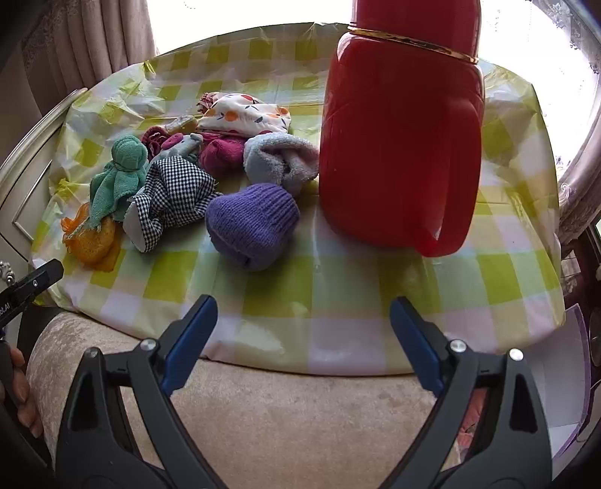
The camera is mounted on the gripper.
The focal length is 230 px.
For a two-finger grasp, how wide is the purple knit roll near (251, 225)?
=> 8 centimeters
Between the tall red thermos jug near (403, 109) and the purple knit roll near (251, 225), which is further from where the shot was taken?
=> The purple knit roll
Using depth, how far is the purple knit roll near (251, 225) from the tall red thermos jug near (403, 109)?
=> 13 centimeters
